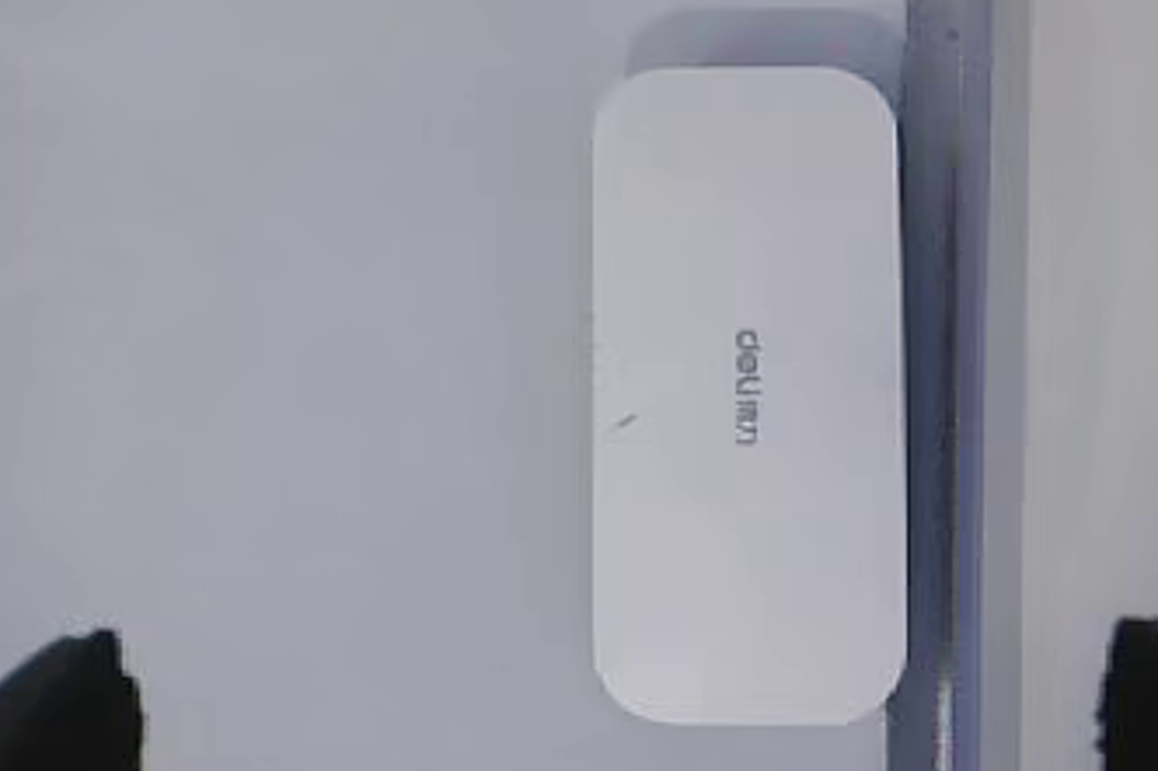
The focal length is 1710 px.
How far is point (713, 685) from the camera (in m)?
0.353
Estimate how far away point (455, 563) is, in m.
0.375
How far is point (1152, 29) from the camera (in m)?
0.385
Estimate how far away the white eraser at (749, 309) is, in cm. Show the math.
Real span ≈ 14.2 cm
Edge pixels: (749, 71), (749, 723)
Apparent span = 723 − 71 = 652 px
Distance from the camera = focal length × real span / apparent span = 1710 × 14.2 / 652 = 37.2 cm
